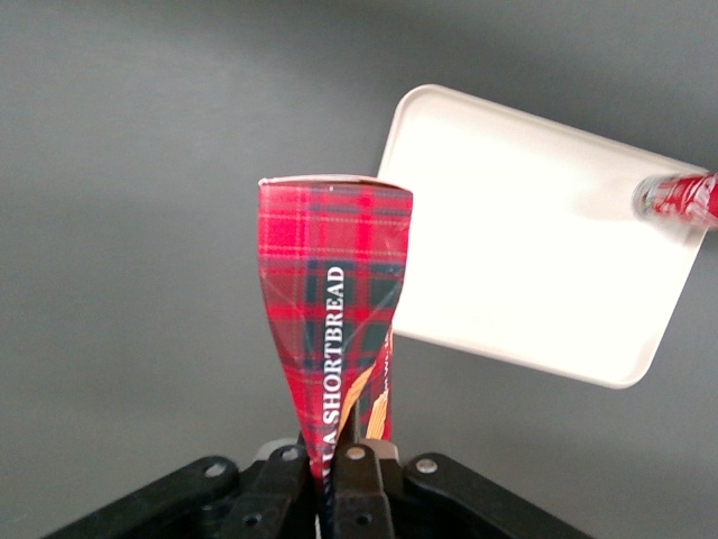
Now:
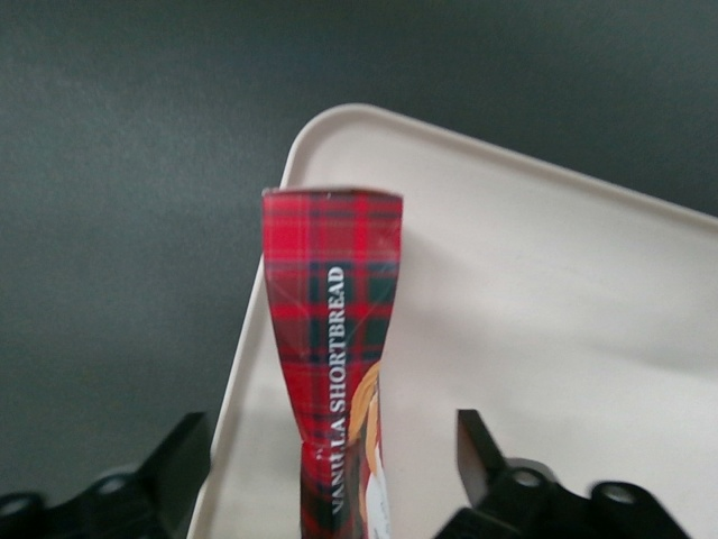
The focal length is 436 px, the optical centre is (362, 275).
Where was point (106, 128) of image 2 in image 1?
[308, 98]
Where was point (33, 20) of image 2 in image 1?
[278, 49]
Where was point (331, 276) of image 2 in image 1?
moved
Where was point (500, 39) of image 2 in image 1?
[498, 49]
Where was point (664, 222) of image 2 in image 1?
[581, 144]
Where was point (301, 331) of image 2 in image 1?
moved
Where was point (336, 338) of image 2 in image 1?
moved
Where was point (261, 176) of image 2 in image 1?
[379, 121]
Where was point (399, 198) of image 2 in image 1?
moved
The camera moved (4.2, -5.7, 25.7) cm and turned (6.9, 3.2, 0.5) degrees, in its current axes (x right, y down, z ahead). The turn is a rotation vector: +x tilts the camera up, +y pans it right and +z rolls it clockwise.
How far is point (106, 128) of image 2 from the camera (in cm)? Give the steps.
Match in image 1: (308, 98)
Lens distortion: small
Without the rotation = (308, 98) rotated by (-6.9, -3.2, -0.5) degrees = (284, 156)
Shift in x = 284 - 106 = 178 px
Pixels from centre = 284 - 362 = -78 px
Depth = (focal length · move right - pixels from centre · move ahead) / shift = (436 · 4.2 - (-78) · 25.7) / 178 = (1831.2 - (-2004.6)) / 178 = 3835.8 / 178 = 21.5 cm
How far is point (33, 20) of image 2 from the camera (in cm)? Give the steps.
Match in image 1: (278, 49)
Lens distortion: small
Without the rotation = (278, 49) rotated by (-6.9, -3.2, -0.5) degrees = (256, 111)
Shift in x = 256 - 33 = 223 px
Pixels from centre = 256 - 362 = -106 px
Depth = (focal length · move right - pixels from centre · move ahead) / shift = (436 · 4.2 - (-106) · 25.7) / 223 = (1831.2 - (-2724.2)) / 223 = 4555.4 / 223 = 20.4 cm
